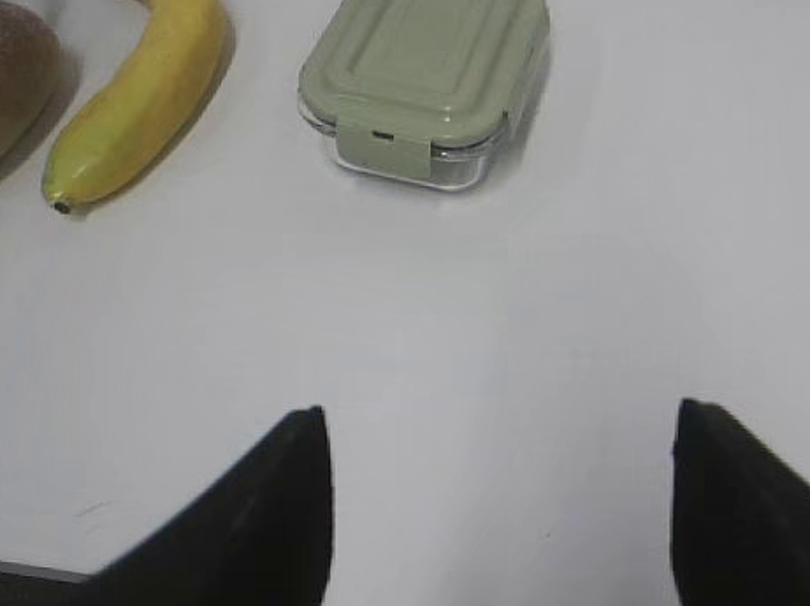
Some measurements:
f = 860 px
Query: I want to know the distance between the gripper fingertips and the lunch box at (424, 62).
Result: roughly 33.5 cm
